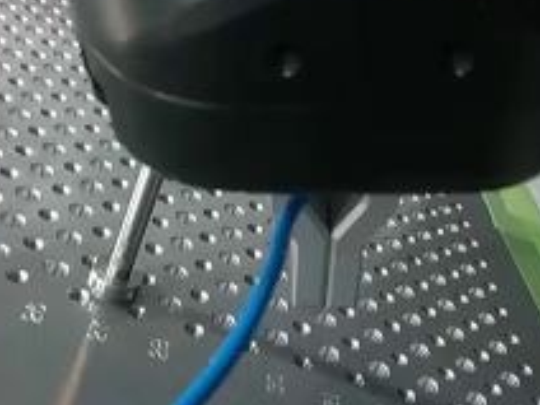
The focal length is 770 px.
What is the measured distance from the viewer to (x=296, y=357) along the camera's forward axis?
10.48 inches

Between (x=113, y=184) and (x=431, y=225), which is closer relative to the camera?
(x=113, y=184)

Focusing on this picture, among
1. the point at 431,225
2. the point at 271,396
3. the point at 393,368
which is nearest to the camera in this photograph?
the point at 271,396

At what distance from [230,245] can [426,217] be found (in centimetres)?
13.9

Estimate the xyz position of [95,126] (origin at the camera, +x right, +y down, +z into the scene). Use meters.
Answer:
(-0.080, -0.035, 0.357)

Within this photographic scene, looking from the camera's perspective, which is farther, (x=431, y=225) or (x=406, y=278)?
(x=431, y=225)

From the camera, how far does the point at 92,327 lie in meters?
0.241

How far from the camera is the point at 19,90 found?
0.358 m

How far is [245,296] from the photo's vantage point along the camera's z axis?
286mm

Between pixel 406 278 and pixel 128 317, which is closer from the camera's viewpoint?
pixel 128 317

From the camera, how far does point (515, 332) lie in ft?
1.114

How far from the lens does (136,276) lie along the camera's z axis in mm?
264

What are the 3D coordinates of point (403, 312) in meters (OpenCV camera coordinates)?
(0.056, 0.045, 0.319)

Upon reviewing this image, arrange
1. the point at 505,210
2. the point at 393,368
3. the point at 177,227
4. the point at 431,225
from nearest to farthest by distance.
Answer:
the point at 393,368
the point at 177,227
the point at 431,225
the point at 505,210

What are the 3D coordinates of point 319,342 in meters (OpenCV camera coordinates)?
(0.018, 0.051, 0.278)

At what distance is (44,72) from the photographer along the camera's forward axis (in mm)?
384

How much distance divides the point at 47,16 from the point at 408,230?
0.781ft

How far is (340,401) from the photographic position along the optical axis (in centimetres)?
25.5

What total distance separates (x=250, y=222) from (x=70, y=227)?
8.3 cm

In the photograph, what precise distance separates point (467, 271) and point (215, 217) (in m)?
0.133

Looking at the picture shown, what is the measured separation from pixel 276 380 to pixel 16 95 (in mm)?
188

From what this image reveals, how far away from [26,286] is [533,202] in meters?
0.349

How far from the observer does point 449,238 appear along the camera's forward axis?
0.399 meters
